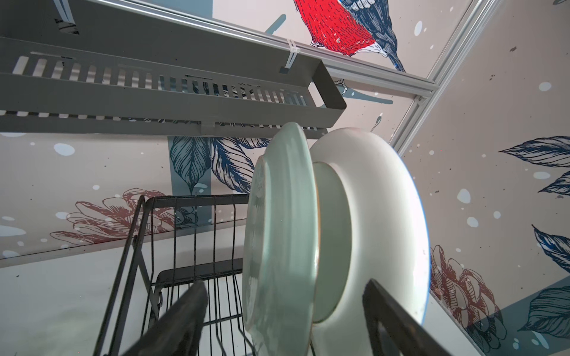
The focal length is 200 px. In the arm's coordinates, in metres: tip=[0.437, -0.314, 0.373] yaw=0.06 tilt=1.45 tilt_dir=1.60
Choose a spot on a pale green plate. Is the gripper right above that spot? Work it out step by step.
Pale green plate: at (278, 215)
Where the gripper would land: (270, 314)
Gap right in the picture ~ -0.005 m (as if seen from straight overhead; perspective puts the point's pixel right of the landing spot)
Gap up in the picture ~ 0.034 m
Picture right, in the arm's axes = (cos(yaw), sin(yaw)) = (cos(0.06), sin(0.06)) = (0.998, 0.060)
Picture up, in the arm's axes = (-sin(yaw), cos(yaw)) = (-0.060, 0.998)
Move = gap right * picture right + gap up * picture up = -0.005 * (0.998, 0.060) + 0.034 * (-0.060, 0.998) = (-0.007, 0.034) m
New position = tip + move = (0.437, -0.314) + (-0.007, 0.034) = (0.430, -0.280) m
Length of the move = sqrt((-0.007)**2 + 0.034**2) = 0.035 m
Lined up (within 0.02 m)? 0.035 >= 0.02, so no
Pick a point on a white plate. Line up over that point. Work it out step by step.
White plate: at (385, 200)
Where the gripper would land: (270, 314)
Gap right in the picture ~ 0.055 m
Gap up in the picture ~ 0.040 m
Picture right, in the arm's axes = (cos(yaw), sin(yaw)) = (cos(0.06), sin(0.06)) = (0.998, 0.060)
Picture up, in the arm's axes = (-sin(yaw), cos(yaw)) = (-0.060, 0.998)
Move = gap right * picture right + gap up * picture up = 0.055 * (0.998, 0.060) + 0.040 * (-0.060, 0.998) = (0.052, 0.043) m
New position = tip + move = (0.437, -0.314) + (0.052, 0.043) = (0.489, -0.271) m
Length of the move = sqrt(0.052**2 + 0.043**2) = 0.067 m
Lined up before moving (within 0.02 m)? 0.067 >= 0.02, so no
